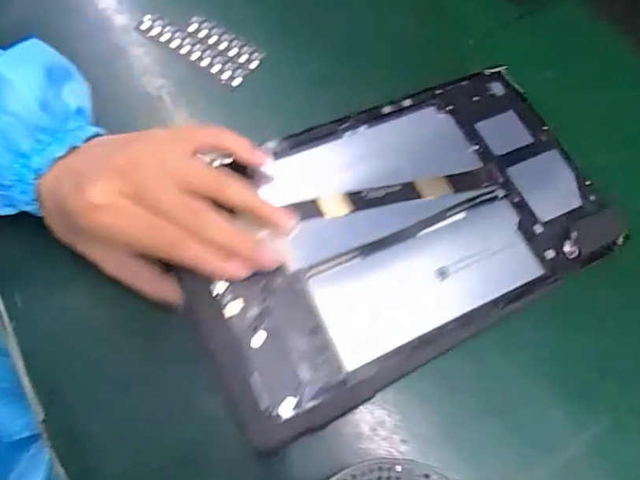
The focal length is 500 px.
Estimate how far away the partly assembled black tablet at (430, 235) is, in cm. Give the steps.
Edge pixels: (206, 345), (551, 132)
Actual span ≈ 23.9 cm
Span in pixels = √((551 - 206)² + (345 - 132)²) = 405 px
Depth = focal length · actual span / span in pixels = 500 · 23.9 / 405 = 29.5 cm
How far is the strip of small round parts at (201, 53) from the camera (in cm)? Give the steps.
Edge pixels: (144, 15), (247, 77)
Actual span ≈ 9.2 cm
Span in pixels = √((247 - 144)² + (77 - 15)²) = 120 px
Depth = focal length · actual span / span in pixels = 500 · 9.2 / 120 = 38.3 cm
